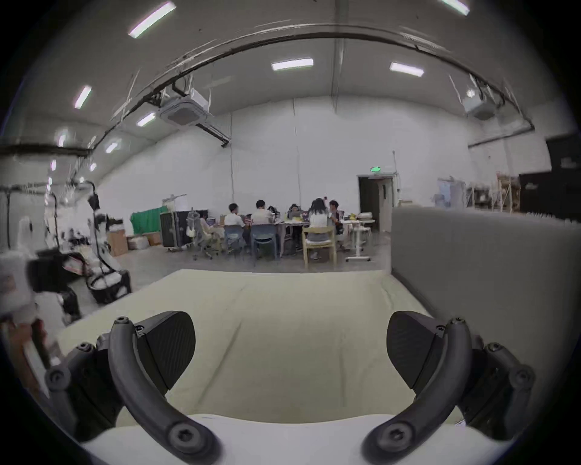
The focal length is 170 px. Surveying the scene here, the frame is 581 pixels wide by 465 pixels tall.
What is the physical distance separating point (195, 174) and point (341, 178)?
19.843 ft

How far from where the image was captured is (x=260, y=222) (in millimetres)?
3279

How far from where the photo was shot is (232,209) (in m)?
3.681

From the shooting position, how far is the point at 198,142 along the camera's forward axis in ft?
20.746

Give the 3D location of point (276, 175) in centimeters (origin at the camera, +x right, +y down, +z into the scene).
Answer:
(-50.0, -211.1, 609.1)

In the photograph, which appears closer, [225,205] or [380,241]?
[380,241]

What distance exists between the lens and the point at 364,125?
538.6 centimetres

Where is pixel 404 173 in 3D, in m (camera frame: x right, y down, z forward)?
(4.401, -2.310, 5.449)

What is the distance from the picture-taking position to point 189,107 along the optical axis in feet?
8.153

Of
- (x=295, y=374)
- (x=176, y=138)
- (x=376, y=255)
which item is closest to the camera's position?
(x=295, y=374)

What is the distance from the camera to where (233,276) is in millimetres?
1388

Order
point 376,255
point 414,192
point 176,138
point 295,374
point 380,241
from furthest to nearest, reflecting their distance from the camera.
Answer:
1. point 176,138
2. point 414,192
3. point 380,241
4. point 376,255
5. point 295,374

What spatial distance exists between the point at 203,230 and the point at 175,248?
2.015 metres

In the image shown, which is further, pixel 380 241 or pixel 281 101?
pixel 281 101

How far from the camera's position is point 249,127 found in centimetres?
597.0

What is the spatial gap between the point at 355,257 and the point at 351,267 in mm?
350

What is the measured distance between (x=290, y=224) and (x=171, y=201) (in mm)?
6648

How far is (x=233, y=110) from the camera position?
5900 millimetres

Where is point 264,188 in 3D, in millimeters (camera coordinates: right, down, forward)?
(-966, -1642, 6219)

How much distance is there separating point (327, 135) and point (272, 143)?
209.9 centimetres

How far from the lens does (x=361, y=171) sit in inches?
224.24

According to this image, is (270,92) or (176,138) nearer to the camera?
(270,92)

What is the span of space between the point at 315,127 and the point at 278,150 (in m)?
1.624
